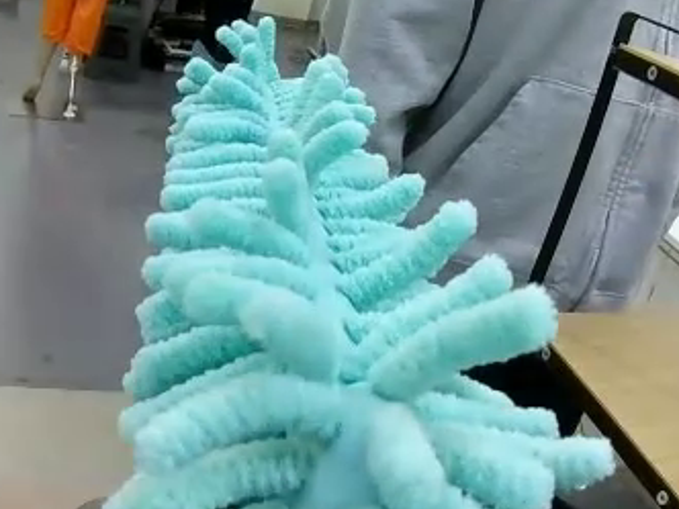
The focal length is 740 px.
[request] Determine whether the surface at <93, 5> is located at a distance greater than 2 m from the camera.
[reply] yes
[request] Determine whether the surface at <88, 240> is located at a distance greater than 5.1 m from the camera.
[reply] no
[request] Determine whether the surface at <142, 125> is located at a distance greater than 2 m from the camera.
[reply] yes
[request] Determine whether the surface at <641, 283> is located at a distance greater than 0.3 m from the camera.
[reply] yes
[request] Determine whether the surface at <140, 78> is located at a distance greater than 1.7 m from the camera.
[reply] yes
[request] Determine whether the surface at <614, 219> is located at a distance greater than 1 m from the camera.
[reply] no
